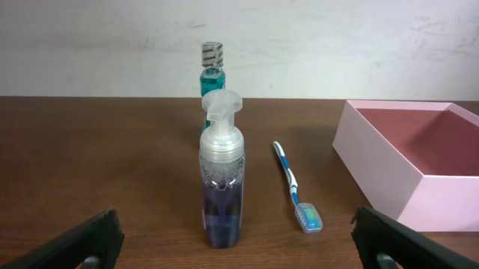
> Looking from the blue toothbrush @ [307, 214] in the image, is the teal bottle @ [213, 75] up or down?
Up
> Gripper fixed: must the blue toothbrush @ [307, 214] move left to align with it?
Yes
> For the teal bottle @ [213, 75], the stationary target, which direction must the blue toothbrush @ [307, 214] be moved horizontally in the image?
Left
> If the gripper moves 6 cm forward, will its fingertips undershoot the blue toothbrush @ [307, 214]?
Yes
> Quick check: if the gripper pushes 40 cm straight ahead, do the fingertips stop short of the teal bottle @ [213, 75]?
No
